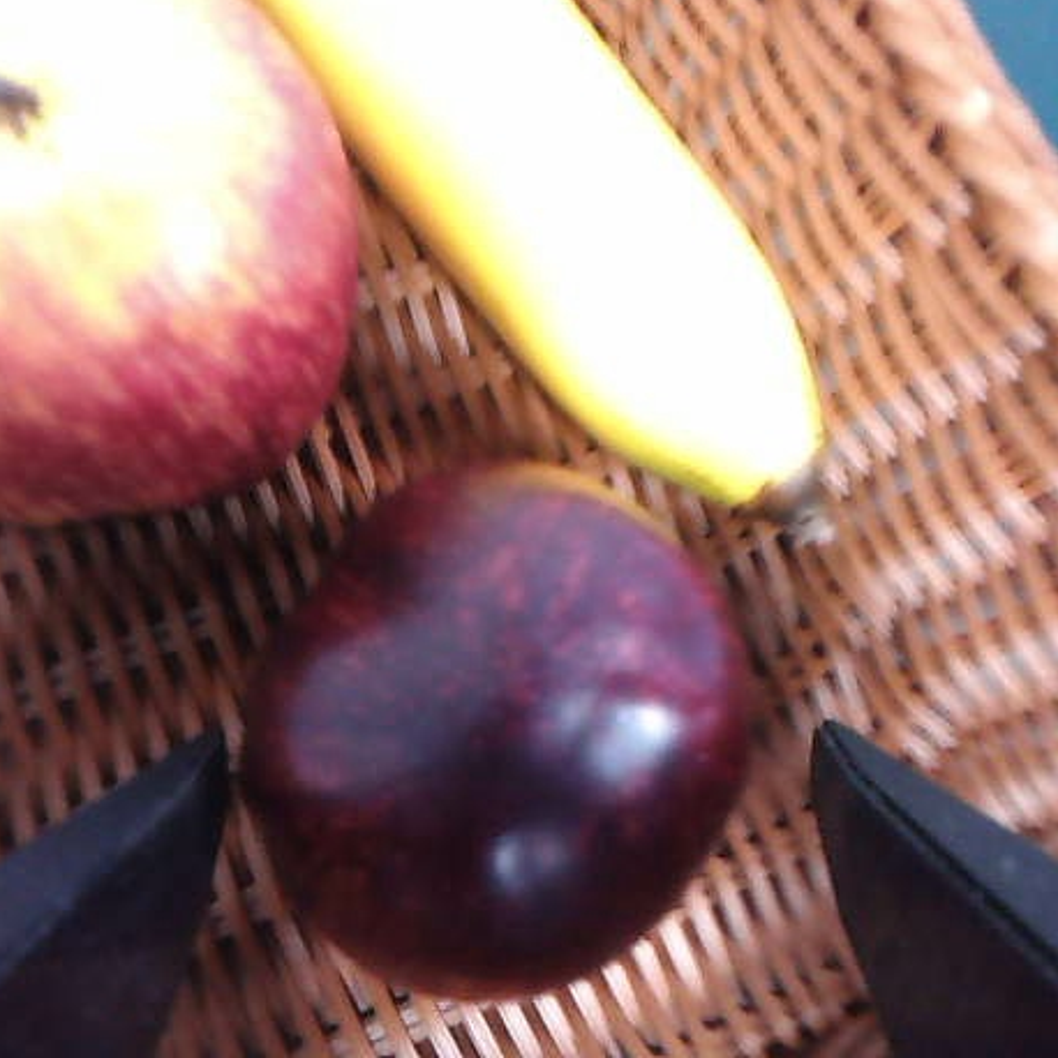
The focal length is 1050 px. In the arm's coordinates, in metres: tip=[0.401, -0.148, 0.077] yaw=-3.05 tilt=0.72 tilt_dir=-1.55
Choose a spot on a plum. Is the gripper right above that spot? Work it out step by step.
Plum: pixel (502, 724)
Going straight down, the gripper lands at: (532, 757)
Offset right in the image ≈ -0.005 m
Offset up in the image ≈ 0.000 m
Image right, in the arm's axes = (cos(yaw), sin(yaw)) = (cos(-3.05), sin(-3.05)) = (-0.996, -0.091)
Image up, in the arm's axes = (-sin(yaw), cos(yaw)) = (0.091, -0.996)
Move = offset right · image right + offset up · image up = -0.005 · (-0.996, -0.091) + 0.000 · (0.091, -0.996) = (0.005, 0.000) m
Goal = tip + move = (0.401, -0.148) + (0.005, 0.000) = (0.406, -0.148) m
Distance to move = √(0.005² + 0.000²) = 0.005 m
Lined up (within 0.02 m)? 0.005 < 0.02, so yes
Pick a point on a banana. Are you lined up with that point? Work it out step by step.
Banana: pixel (553, 206)
Going straight down, the gripper lands at: (532, 757)
Offset right in the image ≈ 0.003 m
Offset up in the image ≈ 0.073 m
Image right, in the arm's axes = (cos(yaw), sin(yaw)) = (cos(-3.05), sin(-3.05)) = (-0.996, -0.091)
Image up, in the arm's axes = (-sin(yaw), cos(yaw)) = (0.091, -0.996)
Move = offset right · image right + offset up · image up = 0.003 · (-0.996, -0.091) + 0.073 · (0.091, -0.996) = (0.004, -0.073) m
Goal = tip + move = (0.401, -0.148) + (0.004, -0.073) = (0.405, -0.221) m
Distance to move = √(0.004² + (-0.073)²) = 0.073 m
Lined up (within 0.02 m)? 0.073 ≥ 0.02, so no
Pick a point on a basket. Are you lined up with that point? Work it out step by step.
Basket: pixel (1015, 412)
Going straight down, the gripper lands at: (532, 757)
Offset right in the image ≈ 0.064 m
Offset up in the image ≈ 0.045 m
Image right, in the arm's axes = (cos(yaw), sin(yaw)) = (cos(-3.05), sin(-3.05)) = (-0.996, -0.091)
Image up, in the arm's axes = (-sin(yaw), cos(yaw)) = (0.091, -0.996)
Move = offset right · image right + offset up · image up = 0.064 · (-0.996, -0.091) + 0.045 · (0.091, -0.996) = (-0.060, -0.051) m
Goal = tip + move = (0.401, -0.148) + (-0.060, -0.051) = (0.341, -0.199) m
Distance to move = √((-0.060)² + (-0.051)²) = 0.079 m
Lined up (within 0.02 m)? 0.079 ≥ 0.02, so no
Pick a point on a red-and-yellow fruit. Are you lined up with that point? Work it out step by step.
Red-and-yellow fruit: pixel (47, 206)
Going straight down, the gripper lands at: (532, 757)
Offset right in the image ≈ -0.051 m
Offset up in the image ≈ 0.051 m
Image right, in the arm's axes = (cos(yaw), sin(yaw)) = (cos(-3.05), sin(-3.05)) = (-0.996, -0.091)
Image up, in the arm's axes = (-sin(yaw), cos(yaw)) = (0.091, -0.996)
Move = offset right · image right + offset up · image up = -0.051 · (-0.996, -0.091) + 0.051 · (0.091, -0.996) = (0.055, -0.046) m
Goal = tip + move = (0.401, -0.148) + (0.055, -0.046) = (0.456, -0.194) m
Distance to move = √(0.055² + (-0.046)²) = 0.072 m
Lined up (within 0.02 m)? 0.072 ≥ 0.02, so no
